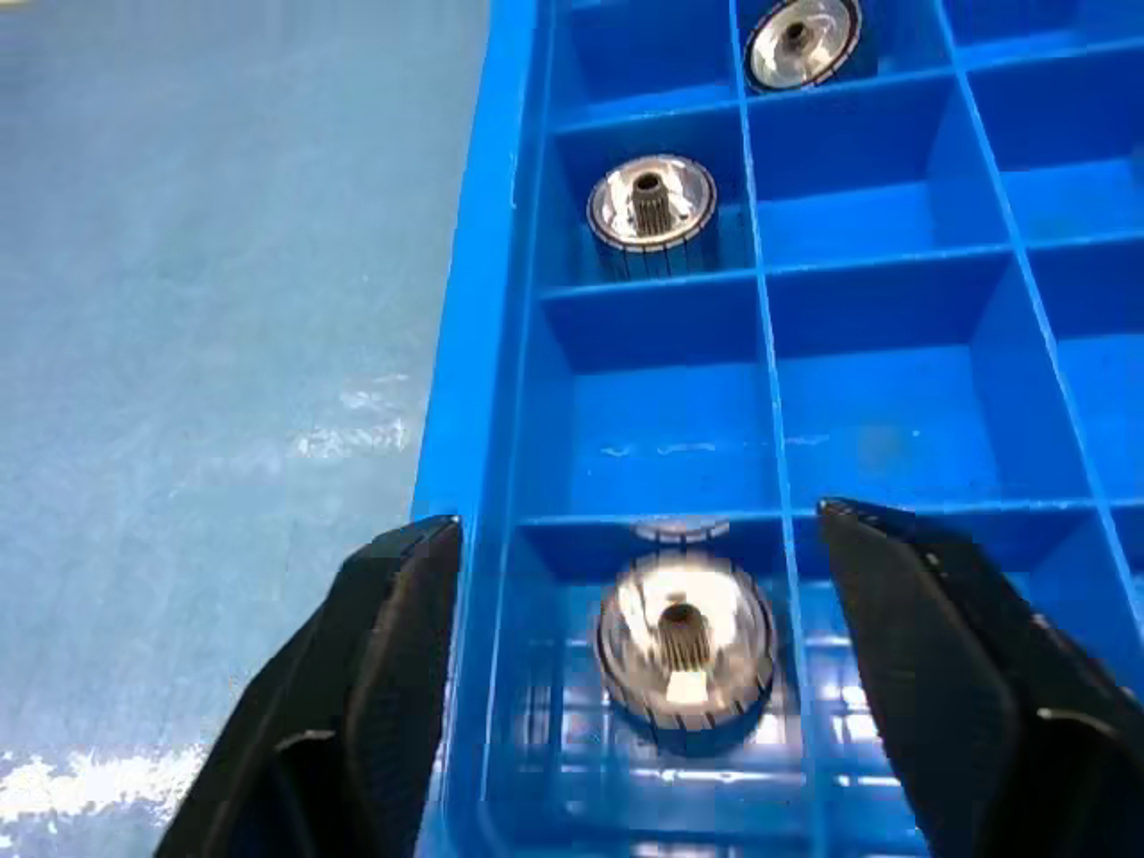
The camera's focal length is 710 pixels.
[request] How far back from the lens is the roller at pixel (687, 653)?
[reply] Around 0.140 m.
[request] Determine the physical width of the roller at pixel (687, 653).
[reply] It's about 0.036 m across.
